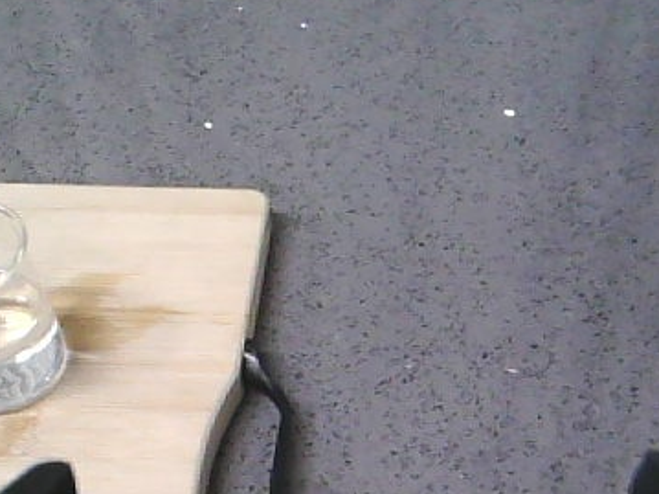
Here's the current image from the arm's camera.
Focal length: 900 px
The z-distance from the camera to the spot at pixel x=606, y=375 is 34.1 cm.
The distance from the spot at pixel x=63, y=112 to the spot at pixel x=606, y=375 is 30.2 cm.
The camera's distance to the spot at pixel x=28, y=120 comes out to 47.1 cm.
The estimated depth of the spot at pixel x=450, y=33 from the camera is 51.2 cm.
